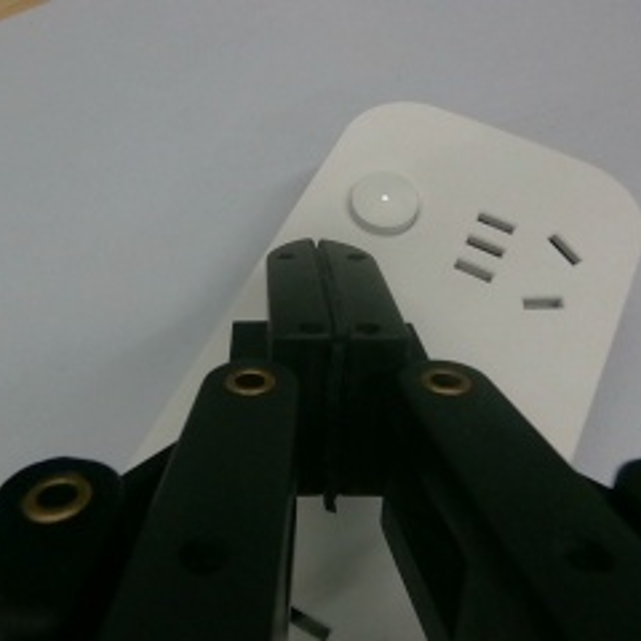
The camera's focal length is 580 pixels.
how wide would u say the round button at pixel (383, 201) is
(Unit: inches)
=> 0.6 inches
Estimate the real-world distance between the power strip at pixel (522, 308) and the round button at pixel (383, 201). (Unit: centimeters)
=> 3.6 centimeters
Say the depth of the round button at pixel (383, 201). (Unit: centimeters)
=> 12.3 centimeters
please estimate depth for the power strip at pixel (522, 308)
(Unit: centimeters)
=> 11.3 centimeters
